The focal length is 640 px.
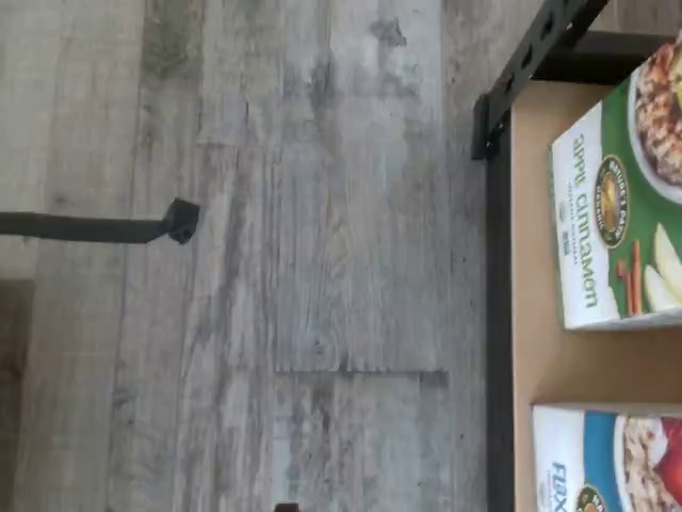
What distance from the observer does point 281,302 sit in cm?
49.3

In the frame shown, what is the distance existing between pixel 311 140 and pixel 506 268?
7.47 inches

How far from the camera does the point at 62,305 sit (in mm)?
488

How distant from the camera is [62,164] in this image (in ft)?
1.670

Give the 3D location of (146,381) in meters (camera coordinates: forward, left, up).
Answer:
(0.479, 0.151, -0.084)

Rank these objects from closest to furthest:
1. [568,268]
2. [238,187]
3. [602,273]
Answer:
[602,273] < [568,268] < [238,187]

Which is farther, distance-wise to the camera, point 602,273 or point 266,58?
point 266,58

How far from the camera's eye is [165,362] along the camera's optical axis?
482mm

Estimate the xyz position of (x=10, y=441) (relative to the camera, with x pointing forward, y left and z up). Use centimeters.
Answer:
(46.8, 24.6, -12.5)

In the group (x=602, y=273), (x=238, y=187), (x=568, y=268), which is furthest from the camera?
(x=238, y=187)

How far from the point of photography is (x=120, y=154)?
1.681ft

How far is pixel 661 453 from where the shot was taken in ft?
0.872

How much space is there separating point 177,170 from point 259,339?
15.0cm

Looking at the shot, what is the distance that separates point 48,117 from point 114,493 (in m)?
0.294

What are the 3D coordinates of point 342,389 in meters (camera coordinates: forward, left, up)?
(0.483, 0.006, -0.092)

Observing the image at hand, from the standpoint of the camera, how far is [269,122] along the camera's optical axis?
521 mm

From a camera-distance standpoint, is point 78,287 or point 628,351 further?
point 78,287

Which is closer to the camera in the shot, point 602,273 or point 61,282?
point 602,273

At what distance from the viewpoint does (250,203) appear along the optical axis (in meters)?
0.508

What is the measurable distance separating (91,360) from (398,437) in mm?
235

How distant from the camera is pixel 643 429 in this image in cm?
27.9

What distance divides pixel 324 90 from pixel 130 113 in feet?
0.515

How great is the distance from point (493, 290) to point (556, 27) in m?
0.193
